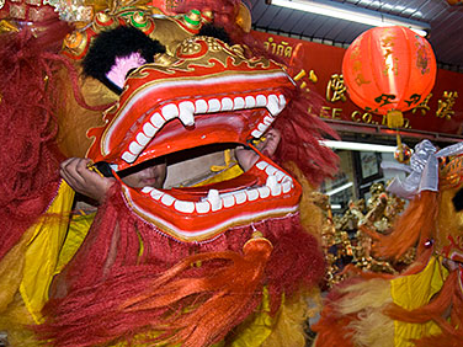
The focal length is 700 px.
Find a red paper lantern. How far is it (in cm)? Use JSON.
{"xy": [389, 70], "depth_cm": 297.2}
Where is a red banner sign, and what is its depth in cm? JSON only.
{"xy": [344, 108], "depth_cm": 421.4}
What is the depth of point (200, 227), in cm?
128.0
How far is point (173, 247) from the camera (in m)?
1.301
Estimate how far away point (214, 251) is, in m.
1.291
